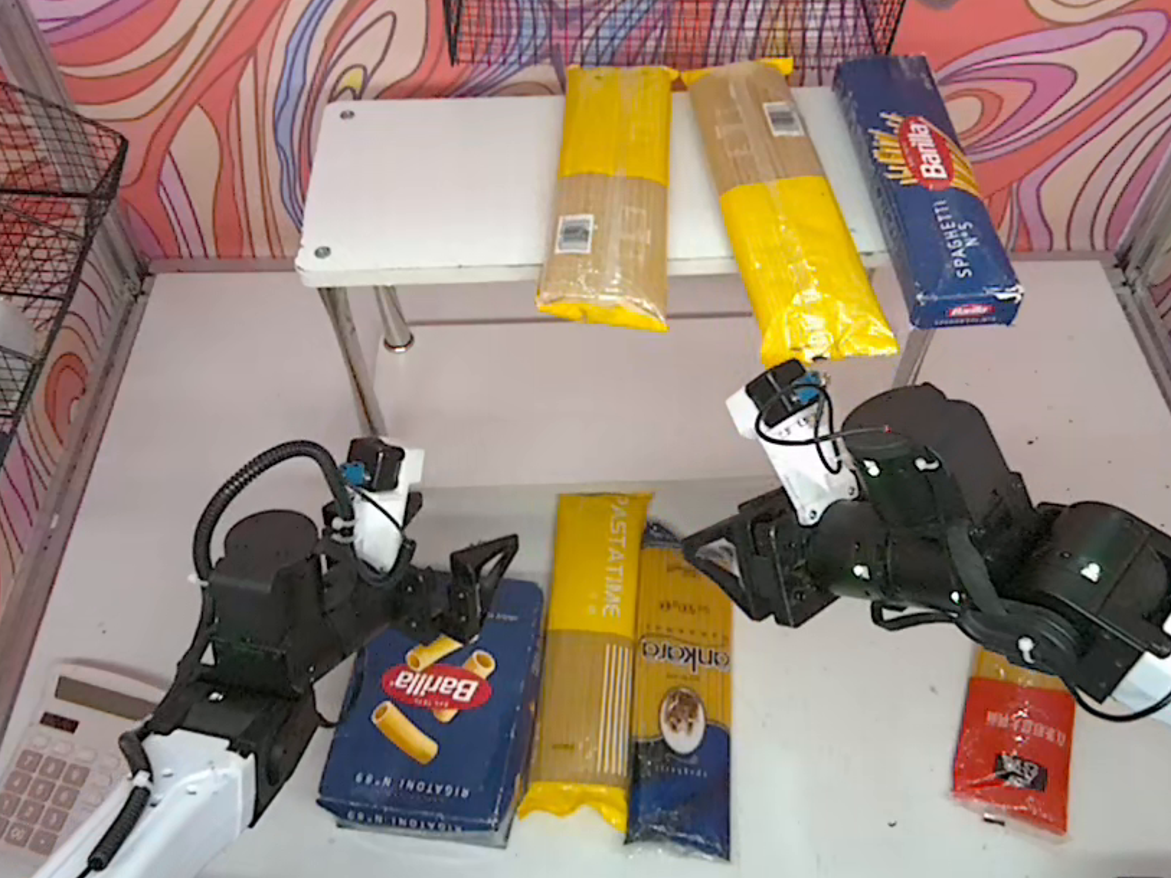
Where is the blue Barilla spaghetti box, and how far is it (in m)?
(958, 274), 0.690 m
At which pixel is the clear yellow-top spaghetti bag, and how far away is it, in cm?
(609, 264), 72.4 cm
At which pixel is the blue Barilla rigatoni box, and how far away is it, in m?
(428, 741), 0.812 m
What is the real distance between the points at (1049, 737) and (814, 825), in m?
0.207
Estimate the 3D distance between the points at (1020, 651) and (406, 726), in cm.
49.2
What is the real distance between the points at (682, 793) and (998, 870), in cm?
25.4
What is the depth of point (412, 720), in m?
0.823
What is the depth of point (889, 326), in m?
0.692
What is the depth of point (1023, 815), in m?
0.830
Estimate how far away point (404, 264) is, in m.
0.748
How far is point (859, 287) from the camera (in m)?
0.705
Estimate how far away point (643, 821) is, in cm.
81.3
